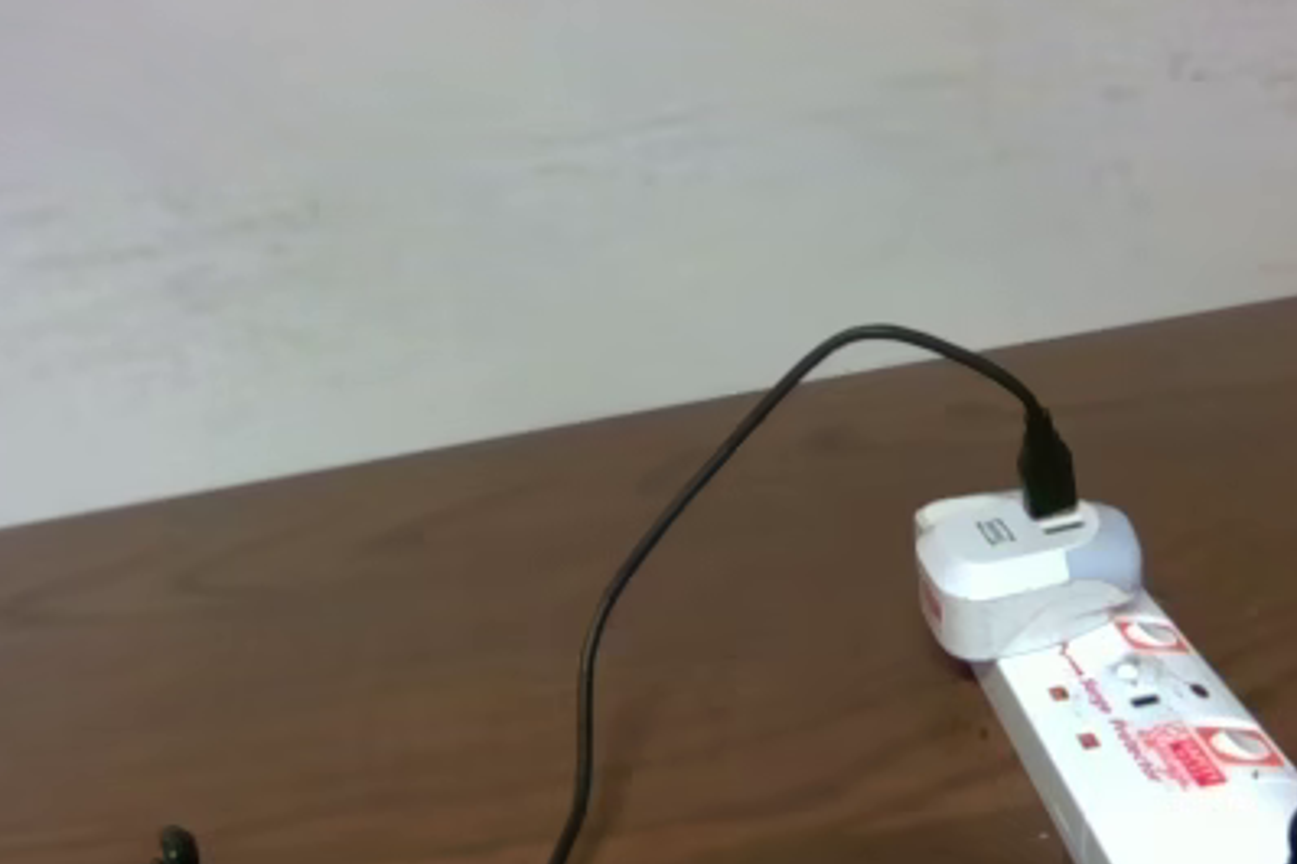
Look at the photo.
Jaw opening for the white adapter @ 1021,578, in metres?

0.048 metres

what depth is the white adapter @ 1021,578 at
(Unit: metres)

0.329 metres

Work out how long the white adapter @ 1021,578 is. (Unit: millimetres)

69 millimetres

